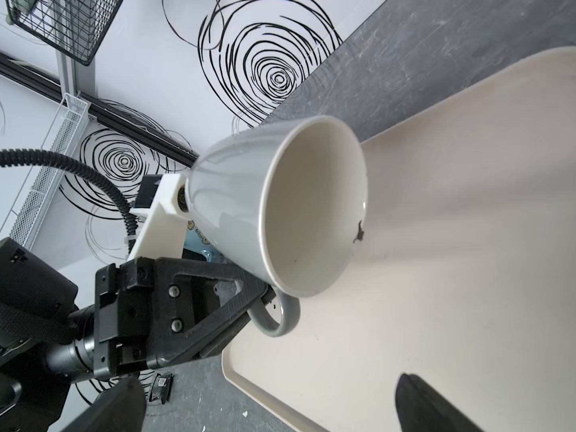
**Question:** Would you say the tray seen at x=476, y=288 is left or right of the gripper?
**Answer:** right

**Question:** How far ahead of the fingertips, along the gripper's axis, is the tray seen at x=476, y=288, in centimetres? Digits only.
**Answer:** 7.8

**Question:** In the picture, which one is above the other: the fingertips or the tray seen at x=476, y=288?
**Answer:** the tray seen at x=476, y=288

